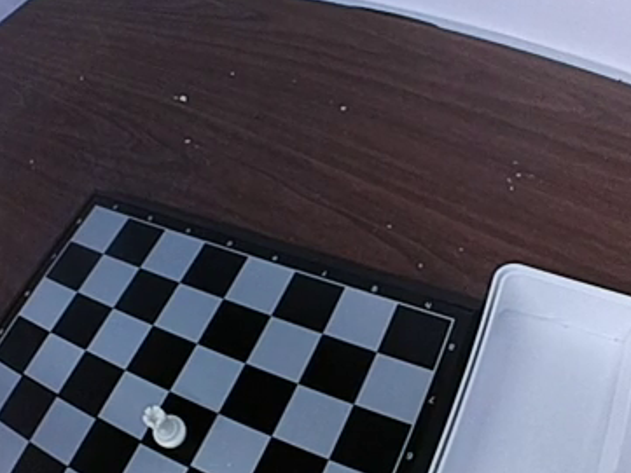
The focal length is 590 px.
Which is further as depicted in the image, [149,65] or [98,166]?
[149,65]

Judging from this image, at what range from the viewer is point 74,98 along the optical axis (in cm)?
51.1

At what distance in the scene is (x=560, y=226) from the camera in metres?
0.360

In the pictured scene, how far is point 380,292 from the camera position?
0.330 m

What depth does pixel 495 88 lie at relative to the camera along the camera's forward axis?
444mm

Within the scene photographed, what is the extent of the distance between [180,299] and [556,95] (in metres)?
0.321

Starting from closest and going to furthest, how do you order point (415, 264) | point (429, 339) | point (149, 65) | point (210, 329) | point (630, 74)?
point (429, 339) → point (210, 329) → point (415, 264) → point (630, 74) → point (149, 65)

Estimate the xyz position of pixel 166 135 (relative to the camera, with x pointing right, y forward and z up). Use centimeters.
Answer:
(-11.9, 45.9, 8.1)

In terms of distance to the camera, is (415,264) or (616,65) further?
(616,65)

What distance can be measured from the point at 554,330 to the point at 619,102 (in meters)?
0.221

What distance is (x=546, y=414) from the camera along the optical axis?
28.6cm

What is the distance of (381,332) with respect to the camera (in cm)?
31.5

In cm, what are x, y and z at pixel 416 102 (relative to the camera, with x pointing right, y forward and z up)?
(7.8, 44.5, 10.3)

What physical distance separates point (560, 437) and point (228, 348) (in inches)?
7.28

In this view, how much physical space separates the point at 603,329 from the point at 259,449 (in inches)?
7.76

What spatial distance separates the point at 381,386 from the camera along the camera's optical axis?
296 millimetres

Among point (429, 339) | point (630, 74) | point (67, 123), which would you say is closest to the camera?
point (429, 339)

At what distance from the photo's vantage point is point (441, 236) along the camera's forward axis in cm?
36.8

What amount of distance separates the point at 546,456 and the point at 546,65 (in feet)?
1.058

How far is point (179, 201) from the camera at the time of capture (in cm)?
41.4

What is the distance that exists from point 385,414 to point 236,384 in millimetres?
80

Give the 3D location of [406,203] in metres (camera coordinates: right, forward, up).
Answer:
(0.060, 0.387, 0.022)

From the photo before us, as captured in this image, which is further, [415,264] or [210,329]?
[415,264]
